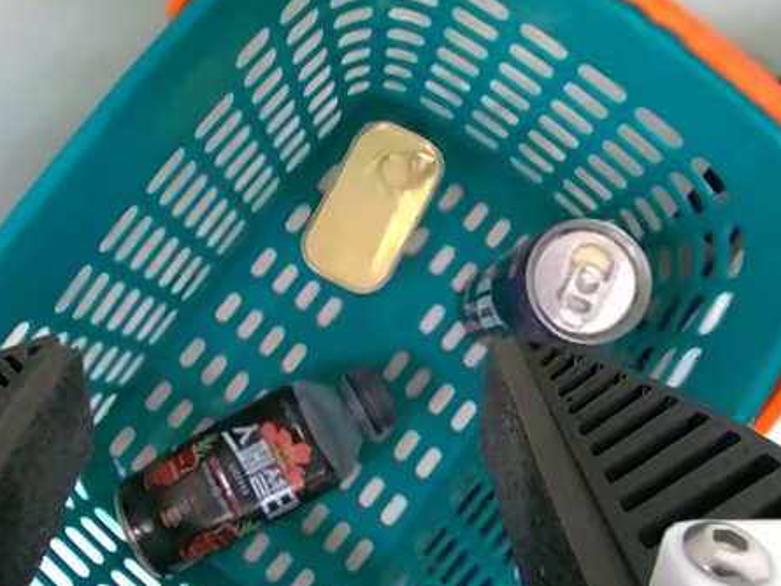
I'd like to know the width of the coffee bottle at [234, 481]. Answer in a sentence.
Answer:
From the image, the width of the coffee bottle at [234, 481] is estimated at 6.2cm.
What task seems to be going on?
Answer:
Picking or placing items in a basket
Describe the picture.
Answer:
A gripper with dark fingers is over a teal plastic basket holding a gold-coloured tin, a drinks can and a dark-labelled bottle.
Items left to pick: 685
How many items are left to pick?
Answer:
There are 685 items left to pick.
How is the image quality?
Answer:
The scene is brightly lit, but the image is a little soft.
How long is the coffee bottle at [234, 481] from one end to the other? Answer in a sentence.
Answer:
Based on the photo, the length of the coffee bottle at [234, 481] is estimated at 16.1cm.
